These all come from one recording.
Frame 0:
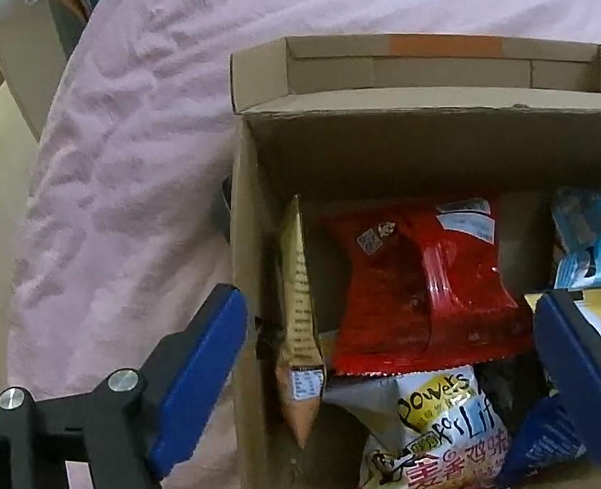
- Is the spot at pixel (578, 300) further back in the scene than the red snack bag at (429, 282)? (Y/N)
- N
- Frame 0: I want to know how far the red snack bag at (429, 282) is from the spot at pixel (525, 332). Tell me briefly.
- Around 61 millimeters.
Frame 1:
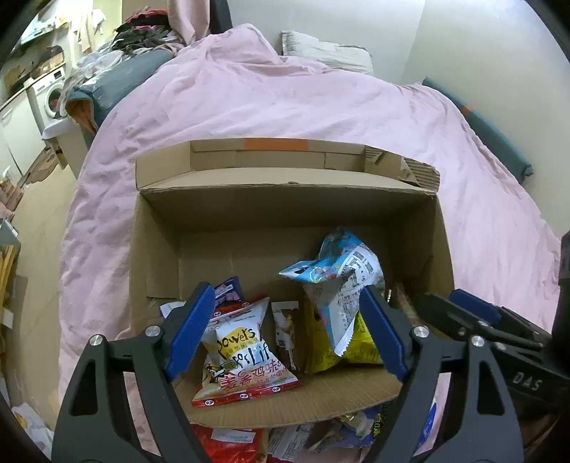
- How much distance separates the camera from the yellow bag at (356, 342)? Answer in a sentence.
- That's 181 millimeters.
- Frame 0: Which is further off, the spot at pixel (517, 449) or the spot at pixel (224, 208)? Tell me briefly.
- Looks like the spot at pixel (224, 208).
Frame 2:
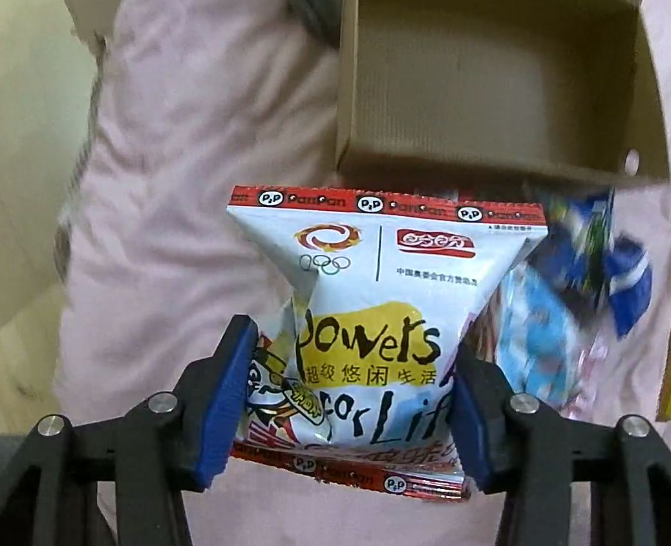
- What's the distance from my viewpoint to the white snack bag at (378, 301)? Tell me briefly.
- 97 millimeters from the camera.
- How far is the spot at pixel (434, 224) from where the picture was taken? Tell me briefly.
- 111 millimeters.
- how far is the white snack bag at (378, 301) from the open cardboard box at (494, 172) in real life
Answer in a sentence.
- I get 191 millimeters.
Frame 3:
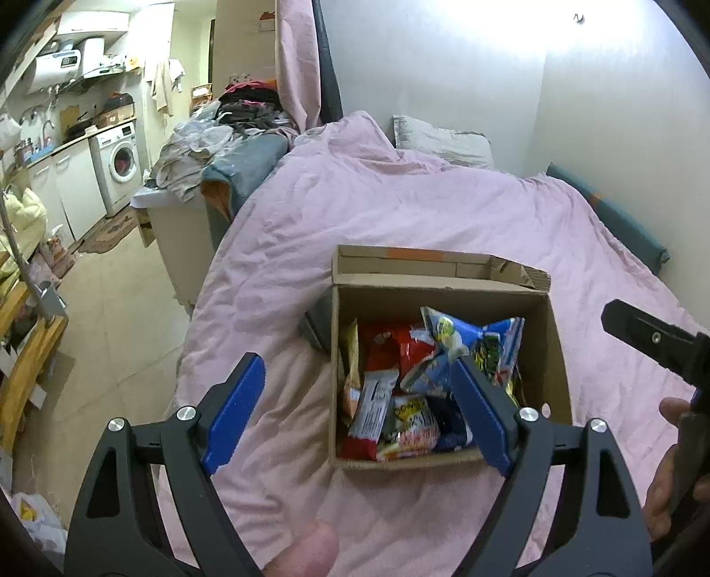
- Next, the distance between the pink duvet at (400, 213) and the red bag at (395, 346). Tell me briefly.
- ~516 millimeters
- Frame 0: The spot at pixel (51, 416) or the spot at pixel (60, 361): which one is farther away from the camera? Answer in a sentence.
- The farther one is the spot at pixel (60, 361).
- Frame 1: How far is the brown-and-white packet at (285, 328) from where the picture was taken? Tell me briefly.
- Close to 210 millimeters.
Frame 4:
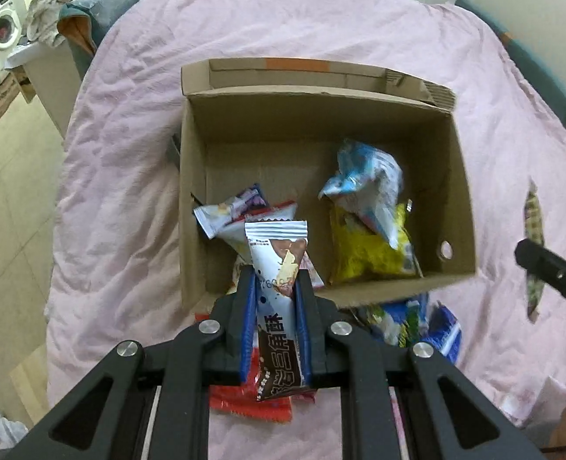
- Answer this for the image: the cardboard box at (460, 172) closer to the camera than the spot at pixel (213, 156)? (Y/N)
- Y
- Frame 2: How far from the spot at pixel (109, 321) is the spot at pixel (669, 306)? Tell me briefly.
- Straight line: 525 millimeters.
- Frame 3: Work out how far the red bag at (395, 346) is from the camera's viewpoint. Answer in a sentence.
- Its depth is about 310 millimeters.
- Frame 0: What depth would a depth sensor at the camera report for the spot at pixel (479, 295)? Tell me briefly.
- Estimated at 196 millimeters.
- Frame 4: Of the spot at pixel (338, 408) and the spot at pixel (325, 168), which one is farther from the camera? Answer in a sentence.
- I think the spot at pixel (325, 168).
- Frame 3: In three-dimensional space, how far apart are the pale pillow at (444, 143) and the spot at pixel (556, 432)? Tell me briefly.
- Somewhere around 1615 millimeters.
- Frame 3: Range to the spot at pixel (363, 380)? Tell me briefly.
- 305 millimeters or so.
